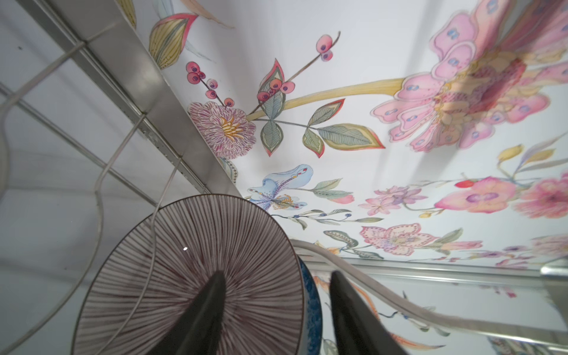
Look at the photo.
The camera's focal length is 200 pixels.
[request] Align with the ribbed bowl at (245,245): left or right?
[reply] My answer: left.
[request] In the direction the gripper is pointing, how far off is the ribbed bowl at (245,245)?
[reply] That'd be 0.040 m.
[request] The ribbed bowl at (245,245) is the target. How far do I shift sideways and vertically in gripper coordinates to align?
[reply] You'd move 0.020 m to the left and 0.021 m down.
